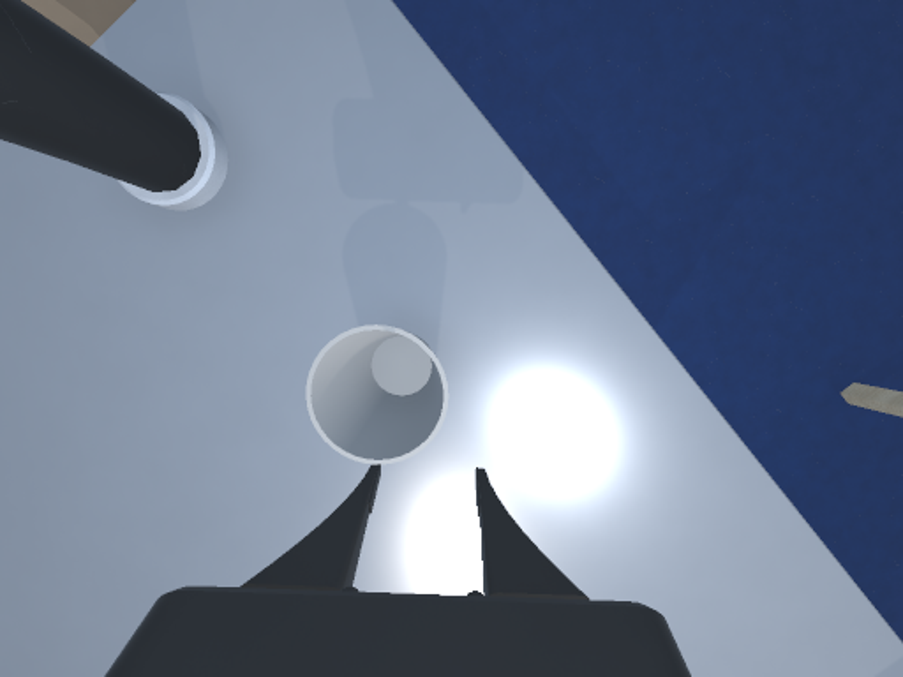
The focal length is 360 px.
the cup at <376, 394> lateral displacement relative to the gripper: left 5.7 cm
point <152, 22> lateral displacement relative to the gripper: left 24.5 cm
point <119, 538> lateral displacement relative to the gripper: left 31.1 cm
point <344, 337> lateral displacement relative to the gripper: left 5.5 cm
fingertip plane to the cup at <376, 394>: 14.1 cm
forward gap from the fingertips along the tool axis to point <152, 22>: 26.9 cm
